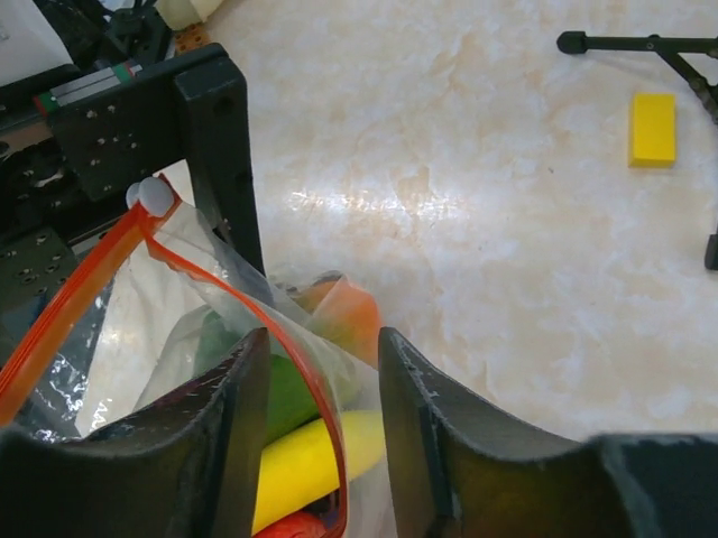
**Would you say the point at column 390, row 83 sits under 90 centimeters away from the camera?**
Yes.

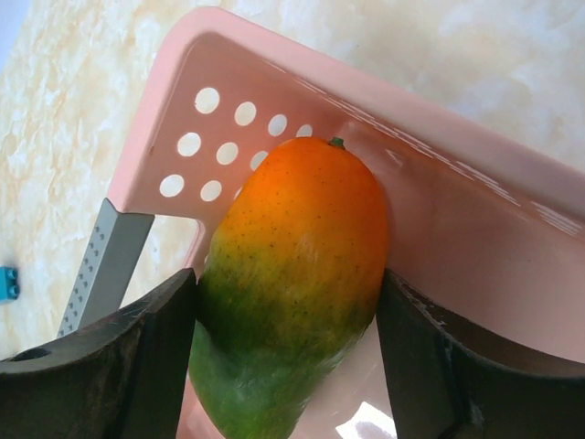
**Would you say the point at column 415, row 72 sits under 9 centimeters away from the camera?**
No.

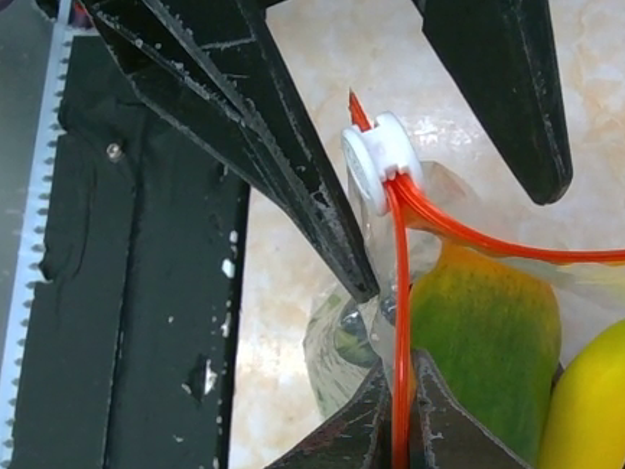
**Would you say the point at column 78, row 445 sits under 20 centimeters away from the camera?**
No.

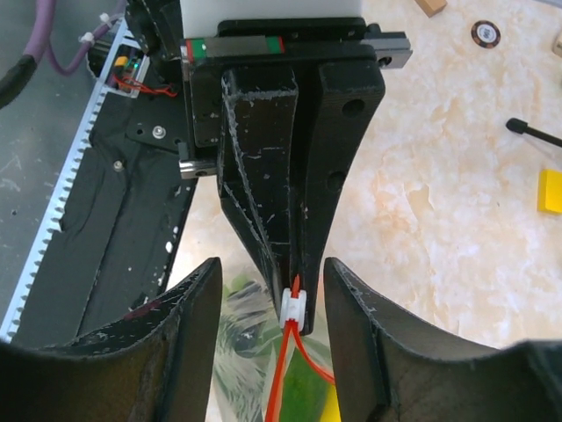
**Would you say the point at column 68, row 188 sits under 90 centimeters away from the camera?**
Yes.

